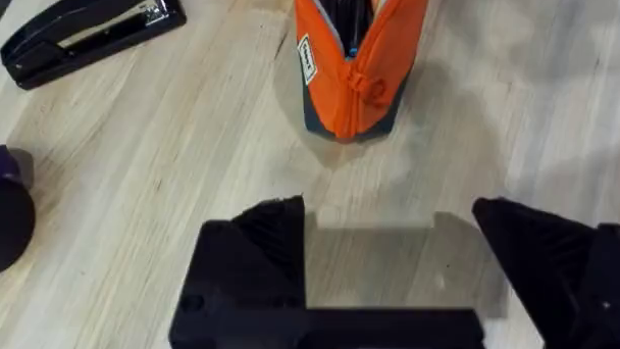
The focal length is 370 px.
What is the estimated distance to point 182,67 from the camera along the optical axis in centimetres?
36.8

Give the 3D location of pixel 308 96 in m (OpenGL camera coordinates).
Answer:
(-0.001, 0.068, -0.326)

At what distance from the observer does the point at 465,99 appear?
12.90 inches

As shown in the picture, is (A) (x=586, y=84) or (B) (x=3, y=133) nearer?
(A) (x=586, y=84)

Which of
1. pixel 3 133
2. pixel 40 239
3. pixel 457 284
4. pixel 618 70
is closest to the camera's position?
pixel 457 284

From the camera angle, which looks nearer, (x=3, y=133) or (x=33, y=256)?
(x=33, y=256)

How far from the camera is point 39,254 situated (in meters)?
0.337

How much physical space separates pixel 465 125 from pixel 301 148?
0.144 m

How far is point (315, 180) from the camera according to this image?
0.325 m

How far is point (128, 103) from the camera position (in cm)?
36.5

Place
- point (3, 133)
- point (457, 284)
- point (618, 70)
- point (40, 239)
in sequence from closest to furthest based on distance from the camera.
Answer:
point (457, 284) < point (618, 70) < point (40, 239) < point (3, 133)

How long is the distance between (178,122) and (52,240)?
0.158m

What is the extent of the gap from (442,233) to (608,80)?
19.4cm

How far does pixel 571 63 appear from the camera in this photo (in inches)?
12.79

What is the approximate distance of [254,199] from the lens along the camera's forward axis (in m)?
0.327

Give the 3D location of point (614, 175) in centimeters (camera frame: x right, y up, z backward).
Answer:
(24.2, 0.0, -29.8)

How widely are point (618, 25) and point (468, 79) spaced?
0.137 meters

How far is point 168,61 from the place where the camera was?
0.372 metres

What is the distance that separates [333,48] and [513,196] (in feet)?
0.617

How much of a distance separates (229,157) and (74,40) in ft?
0.643

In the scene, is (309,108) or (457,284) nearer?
(457,284)

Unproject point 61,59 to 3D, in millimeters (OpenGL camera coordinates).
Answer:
(-250, 115, -371)

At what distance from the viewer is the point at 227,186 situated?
13.12 inches
